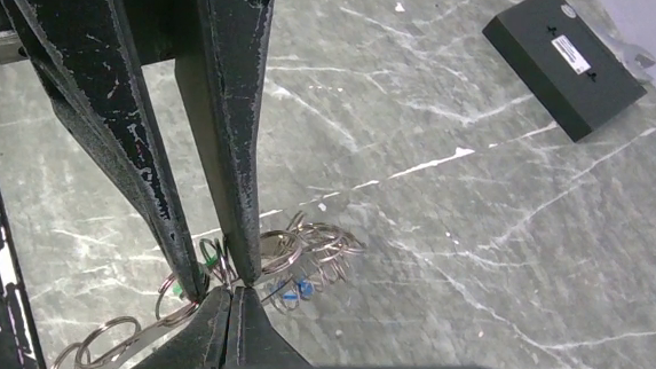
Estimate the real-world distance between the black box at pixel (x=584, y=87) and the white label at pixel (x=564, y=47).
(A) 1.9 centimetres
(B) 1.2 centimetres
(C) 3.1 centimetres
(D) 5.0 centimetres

(D)

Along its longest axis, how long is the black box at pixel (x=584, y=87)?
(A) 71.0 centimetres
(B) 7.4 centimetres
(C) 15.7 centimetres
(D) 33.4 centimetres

(C)

